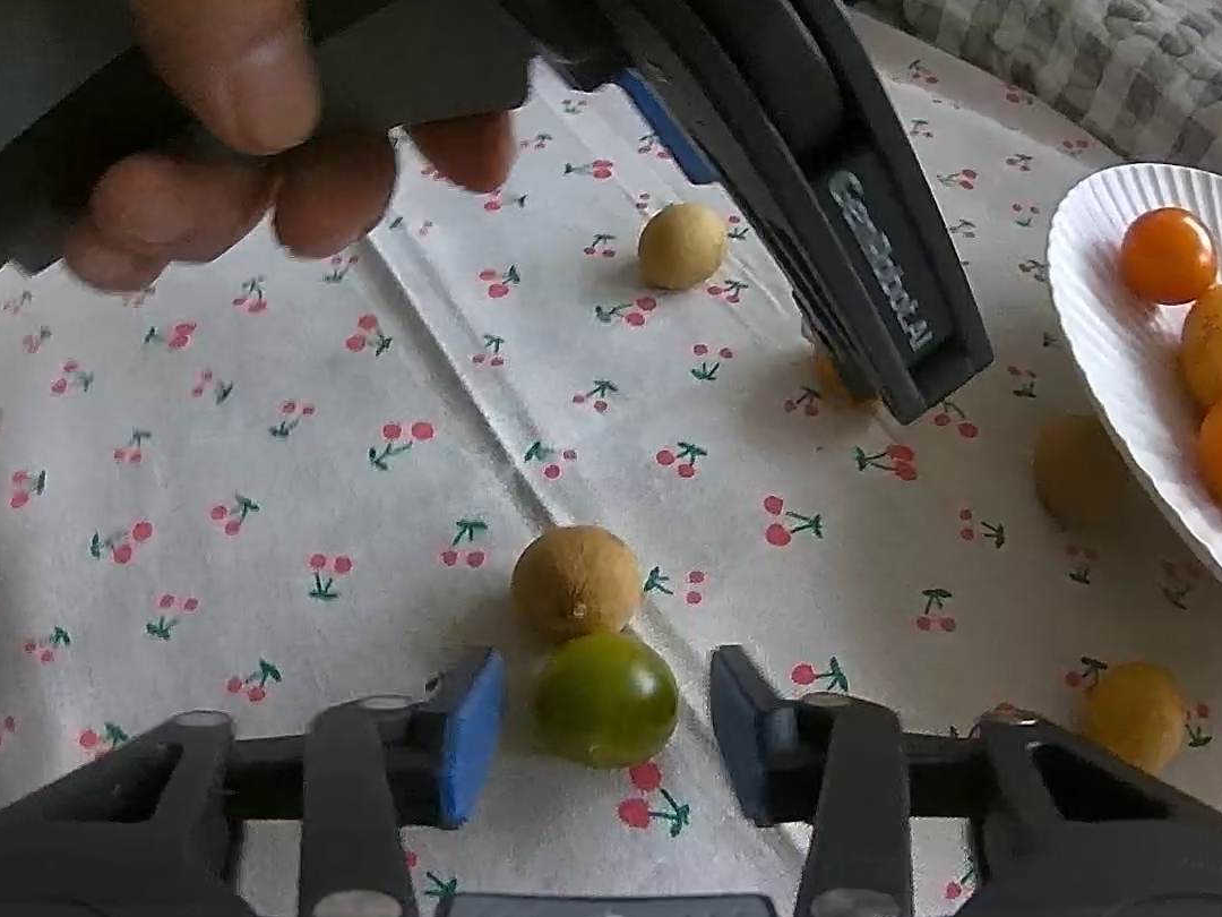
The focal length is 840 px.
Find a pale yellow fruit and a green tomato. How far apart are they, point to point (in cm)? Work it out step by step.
Pale yellow fruit: at (682, 240), depth: about 23.8 cm
Green tomato: at (608, 700), depth: about 15.4 cm
Offset across the image: about 11.2 cm
Depth offset = 23.8 - 15.4 = 8.4 cm
Straight-line distance = sqrt(offset across the image^2 + depth offset^2) = sqrt(11.2^2 + 8.4^2) = 14.0 cm
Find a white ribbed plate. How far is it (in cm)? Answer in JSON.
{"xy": [1122, 352], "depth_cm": 20.3}
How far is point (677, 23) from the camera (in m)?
0.083
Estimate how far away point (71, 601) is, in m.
0.180
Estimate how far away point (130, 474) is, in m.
0.204
